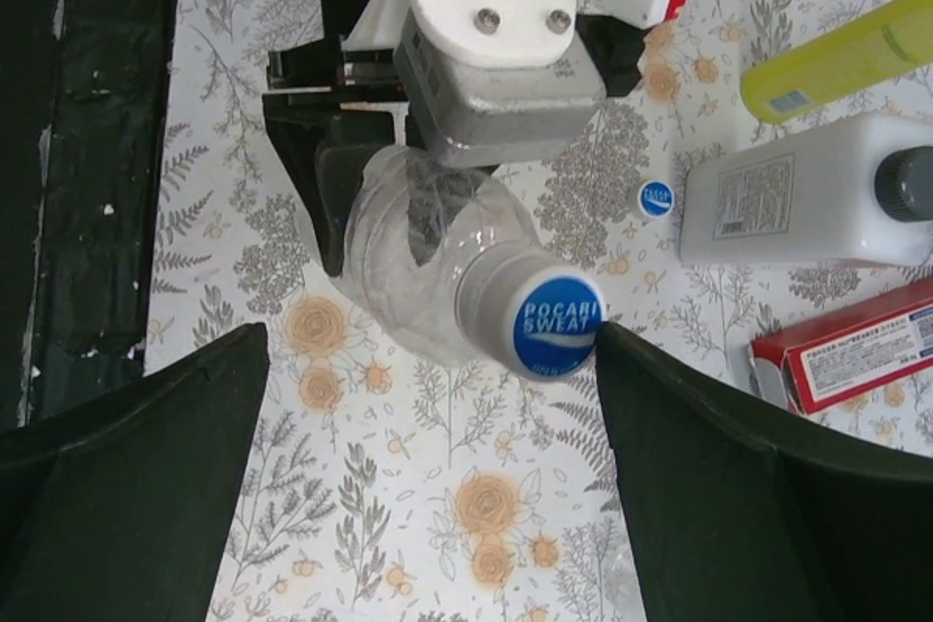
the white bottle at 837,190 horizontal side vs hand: right
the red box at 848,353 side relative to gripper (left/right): right
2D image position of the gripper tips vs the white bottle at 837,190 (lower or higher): lower
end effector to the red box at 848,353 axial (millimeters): 145
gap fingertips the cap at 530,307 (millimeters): 26
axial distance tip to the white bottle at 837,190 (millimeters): 145
